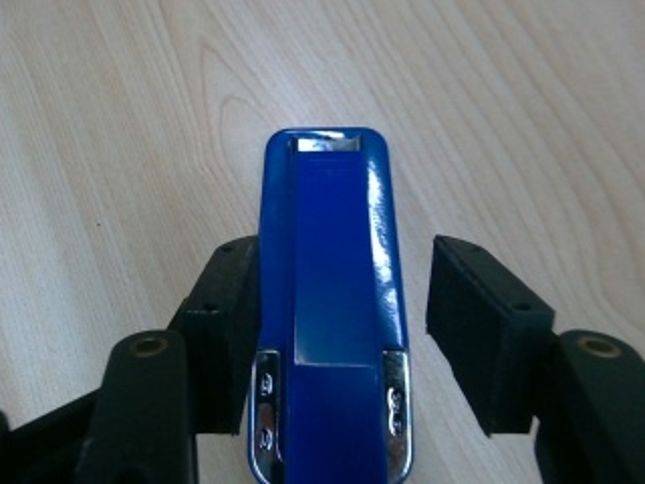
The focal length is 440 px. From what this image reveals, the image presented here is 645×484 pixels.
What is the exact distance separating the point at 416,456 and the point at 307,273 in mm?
82

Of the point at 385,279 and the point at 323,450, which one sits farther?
the point at 385,279

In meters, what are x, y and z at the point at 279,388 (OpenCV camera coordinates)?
(-0.014, 0.046, 0.136)

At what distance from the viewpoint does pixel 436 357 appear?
162 millimetres

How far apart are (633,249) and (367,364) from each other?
12.5 cm

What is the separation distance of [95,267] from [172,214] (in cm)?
3.6

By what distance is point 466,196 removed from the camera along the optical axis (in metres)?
0.176

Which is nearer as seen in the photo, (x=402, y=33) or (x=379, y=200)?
(x=379, y=200)

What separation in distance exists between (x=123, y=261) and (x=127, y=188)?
0.030 m

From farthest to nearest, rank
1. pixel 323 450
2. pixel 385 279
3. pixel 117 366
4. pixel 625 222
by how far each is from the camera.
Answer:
pixel 625 222 > pixel 385 279 > pixel 323 450 > pixel 117 366

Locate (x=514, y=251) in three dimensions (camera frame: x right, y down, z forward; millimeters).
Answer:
(74, 4, 171)

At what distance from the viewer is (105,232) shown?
0.560 feet

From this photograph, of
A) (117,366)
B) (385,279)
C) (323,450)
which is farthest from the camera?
(385,279)

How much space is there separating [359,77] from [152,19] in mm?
96

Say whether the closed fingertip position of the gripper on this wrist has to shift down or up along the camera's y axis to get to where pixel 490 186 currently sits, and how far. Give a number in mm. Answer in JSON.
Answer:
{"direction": "up", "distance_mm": 31}

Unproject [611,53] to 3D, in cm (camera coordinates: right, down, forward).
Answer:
(12.4, -8.1, 19.0)

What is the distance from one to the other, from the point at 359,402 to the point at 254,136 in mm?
114

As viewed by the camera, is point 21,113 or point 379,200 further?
point 21,113

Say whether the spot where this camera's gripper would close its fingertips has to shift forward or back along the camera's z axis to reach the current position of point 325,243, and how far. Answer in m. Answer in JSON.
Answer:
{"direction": "forward", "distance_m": 0.018}

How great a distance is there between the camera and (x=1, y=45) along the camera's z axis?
18.8 cm

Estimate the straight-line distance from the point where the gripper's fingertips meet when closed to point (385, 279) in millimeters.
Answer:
43

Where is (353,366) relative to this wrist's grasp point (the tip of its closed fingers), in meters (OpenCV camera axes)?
(0.003, 0.025, 0.005)

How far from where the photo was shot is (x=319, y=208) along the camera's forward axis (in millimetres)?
135

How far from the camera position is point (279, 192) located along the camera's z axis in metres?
0.162

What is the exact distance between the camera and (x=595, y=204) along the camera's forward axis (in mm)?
176

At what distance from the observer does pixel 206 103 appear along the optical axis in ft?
0.600

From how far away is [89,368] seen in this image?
16.0cm
